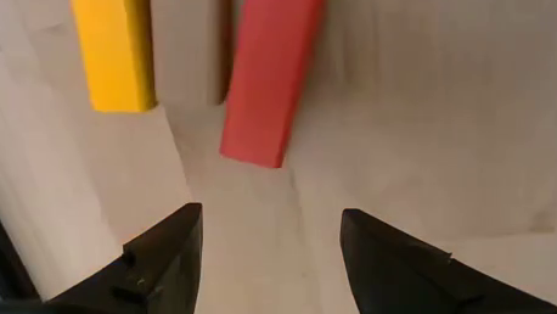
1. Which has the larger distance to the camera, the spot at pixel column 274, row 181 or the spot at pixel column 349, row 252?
The spot at pixel column 274, row 181.
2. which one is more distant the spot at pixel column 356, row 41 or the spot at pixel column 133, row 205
The spot at pixel column 133, row 205.
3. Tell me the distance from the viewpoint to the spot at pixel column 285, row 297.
19.5 cm.
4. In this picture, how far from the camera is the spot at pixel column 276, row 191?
17.2 cm.
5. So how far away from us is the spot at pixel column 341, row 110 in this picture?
15.3 cm.
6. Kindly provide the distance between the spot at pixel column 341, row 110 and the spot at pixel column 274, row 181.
4.2 cm.
